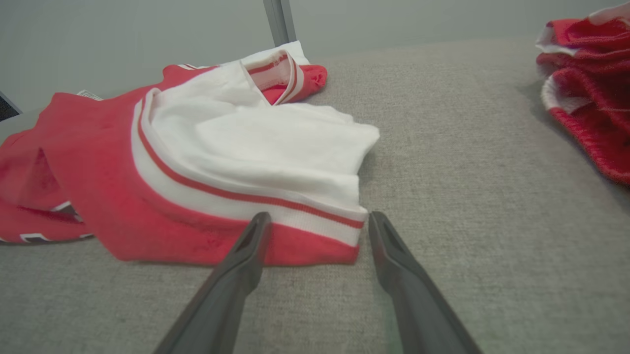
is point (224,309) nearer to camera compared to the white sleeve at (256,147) yes
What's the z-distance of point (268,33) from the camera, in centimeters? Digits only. 58.0
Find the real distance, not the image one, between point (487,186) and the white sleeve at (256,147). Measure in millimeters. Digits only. 114
